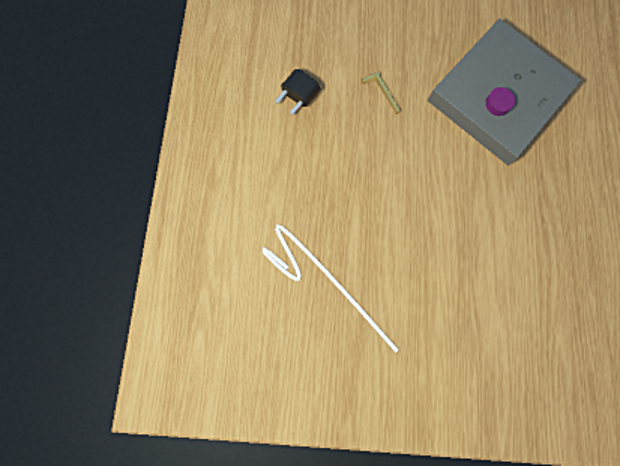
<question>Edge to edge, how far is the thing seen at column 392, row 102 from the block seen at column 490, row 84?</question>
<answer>3 centimetres.</answer>
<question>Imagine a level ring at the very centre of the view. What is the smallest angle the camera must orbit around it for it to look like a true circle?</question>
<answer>13°.</answer>
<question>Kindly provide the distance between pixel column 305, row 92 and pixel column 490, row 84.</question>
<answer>19 centimetres.</answer>
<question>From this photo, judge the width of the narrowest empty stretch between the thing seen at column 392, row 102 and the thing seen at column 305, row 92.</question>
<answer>5 centimetres.</answer>
